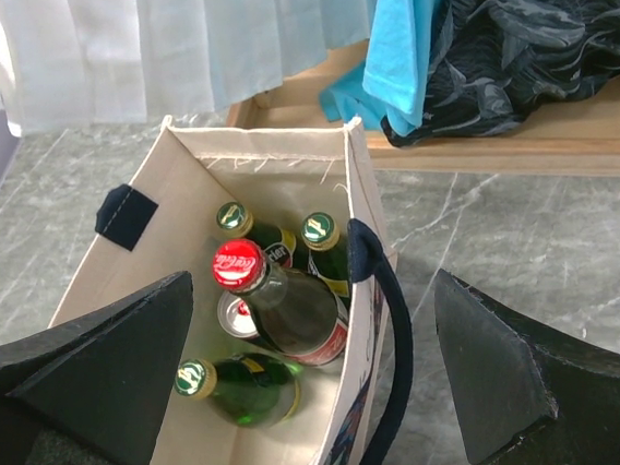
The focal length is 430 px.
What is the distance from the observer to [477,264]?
46.6 centimetres

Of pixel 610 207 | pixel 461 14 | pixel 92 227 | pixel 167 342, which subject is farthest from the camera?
pixel 92 227

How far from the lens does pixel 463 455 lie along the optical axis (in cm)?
39.9

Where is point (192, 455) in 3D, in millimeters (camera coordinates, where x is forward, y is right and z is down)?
(398, -108, 206)

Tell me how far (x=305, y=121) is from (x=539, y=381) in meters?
0.558

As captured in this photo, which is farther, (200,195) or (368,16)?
(368,16)

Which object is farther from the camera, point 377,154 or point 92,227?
point 92,227

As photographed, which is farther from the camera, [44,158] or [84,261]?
[44,158]

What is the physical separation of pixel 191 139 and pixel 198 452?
291 mm

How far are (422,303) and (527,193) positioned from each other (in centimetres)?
17.8

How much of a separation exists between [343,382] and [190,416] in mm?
242

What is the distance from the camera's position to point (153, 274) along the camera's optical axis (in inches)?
12.78

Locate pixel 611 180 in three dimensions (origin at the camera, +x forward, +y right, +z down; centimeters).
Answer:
(46.3, 33.8, -5.8)

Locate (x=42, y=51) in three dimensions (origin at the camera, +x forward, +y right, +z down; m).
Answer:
(0.341, -0.211, -0.142)

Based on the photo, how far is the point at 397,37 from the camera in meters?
0.290

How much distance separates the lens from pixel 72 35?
1.136 ft

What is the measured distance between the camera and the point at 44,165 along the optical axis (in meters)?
0.709

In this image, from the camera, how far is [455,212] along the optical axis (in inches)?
19.53

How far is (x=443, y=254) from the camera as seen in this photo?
0.480 m

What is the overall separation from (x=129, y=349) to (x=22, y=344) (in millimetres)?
23

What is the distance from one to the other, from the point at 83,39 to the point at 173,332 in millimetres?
323

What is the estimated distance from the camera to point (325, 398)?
45.0cm

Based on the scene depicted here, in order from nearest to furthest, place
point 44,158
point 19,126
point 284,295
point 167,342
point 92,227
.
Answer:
point 167,342, point 284,295, point 19,126, point 92,227, point 44,158
